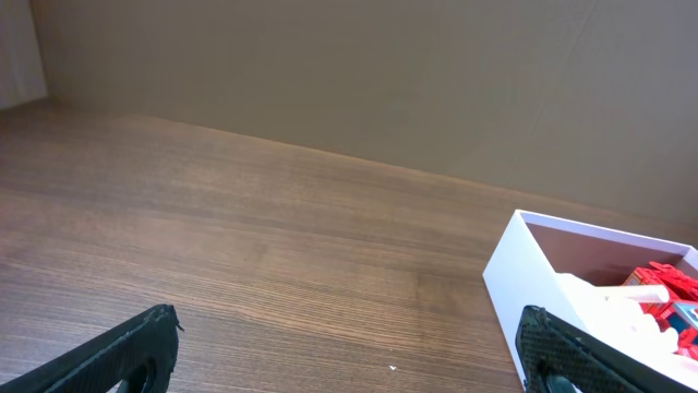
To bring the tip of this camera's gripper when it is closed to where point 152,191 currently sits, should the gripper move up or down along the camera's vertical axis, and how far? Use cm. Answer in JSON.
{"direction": "up", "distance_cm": 4.0}

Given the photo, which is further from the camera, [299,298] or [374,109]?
[374,109]

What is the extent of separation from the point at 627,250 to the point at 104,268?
514 mm

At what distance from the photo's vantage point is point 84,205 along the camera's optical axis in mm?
379

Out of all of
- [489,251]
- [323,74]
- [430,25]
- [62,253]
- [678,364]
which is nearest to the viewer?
[678,364]

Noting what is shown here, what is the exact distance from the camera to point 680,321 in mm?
305

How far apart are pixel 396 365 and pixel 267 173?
0.332 meters

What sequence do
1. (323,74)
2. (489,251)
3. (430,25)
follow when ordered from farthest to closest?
(323,74) → (430,25) → (489,251)

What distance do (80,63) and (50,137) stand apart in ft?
0.563

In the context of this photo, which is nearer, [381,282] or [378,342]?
[378,342]

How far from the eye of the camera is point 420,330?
0.319 meters

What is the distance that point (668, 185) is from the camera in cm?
61.0

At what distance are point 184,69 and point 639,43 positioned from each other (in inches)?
27.32

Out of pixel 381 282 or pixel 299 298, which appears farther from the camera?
pixel 381 282

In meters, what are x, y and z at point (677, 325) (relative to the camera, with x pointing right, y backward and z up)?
(0.286, -0.306, -0.112)

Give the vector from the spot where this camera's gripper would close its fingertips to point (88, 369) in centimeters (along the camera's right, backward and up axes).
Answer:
(-4.7, 3.1, 0.2)

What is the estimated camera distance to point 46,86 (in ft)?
1.998

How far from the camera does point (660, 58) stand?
1.687 feet

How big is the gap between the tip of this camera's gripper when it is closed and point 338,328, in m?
0.223

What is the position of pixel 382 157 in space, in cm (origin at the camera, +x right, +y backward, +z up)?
(5.7, -62.7, 6.9)

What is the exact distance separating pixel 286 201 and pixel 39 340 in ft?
0.891

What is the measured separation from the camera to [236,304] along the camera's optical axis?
1.001 ft

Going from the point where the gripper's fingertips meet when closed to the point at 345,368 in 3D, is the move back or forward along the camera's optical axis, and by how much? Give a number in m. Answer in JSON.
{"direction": "forward", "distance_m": 0.176}

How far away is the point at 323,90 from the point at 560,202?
462 mm

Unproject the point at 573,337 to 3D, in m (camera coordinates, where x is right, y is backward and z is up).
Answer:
(0.047, -0.073, -0.029)

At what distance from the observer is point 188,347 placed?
0.262 m

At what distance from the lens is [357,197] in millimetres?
509
